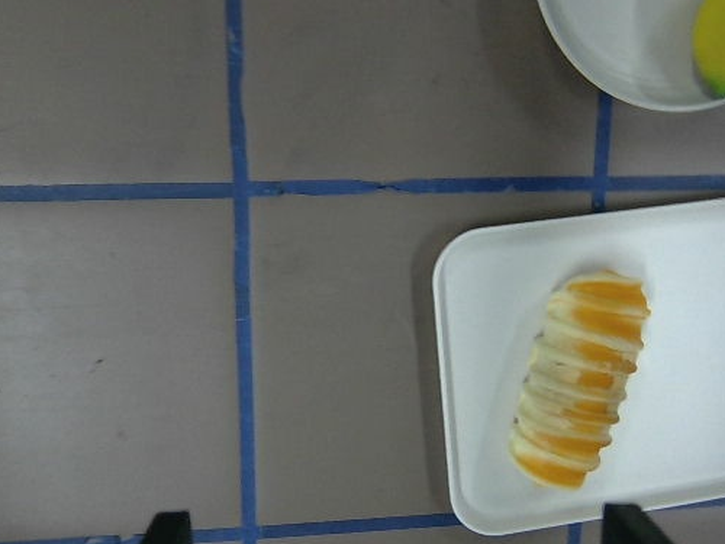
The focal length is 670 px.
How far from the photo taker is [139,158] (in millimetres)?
413

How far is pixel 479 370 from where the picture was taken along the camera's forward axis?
0.463 meters

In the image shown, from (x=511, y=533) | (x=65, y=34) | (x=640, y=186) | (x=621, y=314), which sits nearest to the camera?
(x=65, y=34)

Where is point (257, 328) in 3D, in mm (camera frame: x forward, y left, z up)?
(441, 69, -37)

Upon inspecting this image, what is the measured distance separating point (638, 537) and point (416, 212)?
32.5cm

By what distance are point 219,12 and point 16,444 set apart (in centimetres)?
30.6

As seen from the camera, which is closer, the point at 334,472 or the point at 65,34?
the point at 65,34

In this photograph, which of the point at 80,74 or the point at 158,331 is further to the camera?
the point at 158,331

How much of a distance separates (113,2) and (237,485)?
31.8 cm

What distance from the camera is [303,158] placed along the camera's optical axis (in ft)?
1.397

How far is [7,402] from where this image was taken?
43.0cm

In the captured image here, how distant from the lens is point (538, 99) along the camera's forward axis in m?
0.438

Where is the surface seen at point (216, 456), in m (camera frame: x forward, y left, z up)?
(0.454, 0.099, -0.125)

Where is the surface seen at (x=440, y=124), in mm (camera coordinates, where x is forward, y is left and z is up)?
(433, -49, 94)

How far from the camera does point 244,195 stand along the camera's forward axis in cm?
42.5

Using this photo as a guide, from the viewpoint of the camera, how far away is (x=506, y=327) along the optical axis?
1.511ft

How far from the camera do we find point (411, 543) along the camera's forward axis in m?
0.484

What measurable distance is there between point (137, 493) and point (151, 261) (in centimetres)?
16.0

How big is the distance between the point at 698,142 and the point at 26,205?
1.428 feet

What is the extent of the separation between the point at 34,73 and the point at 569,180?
341mm

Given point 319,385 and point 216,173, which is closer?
point 216,173

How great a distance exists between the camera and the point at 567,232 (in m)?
0.453

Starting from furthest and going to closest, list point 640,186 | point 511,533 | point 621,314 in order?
point 511,533
point 640,186
point 621,314
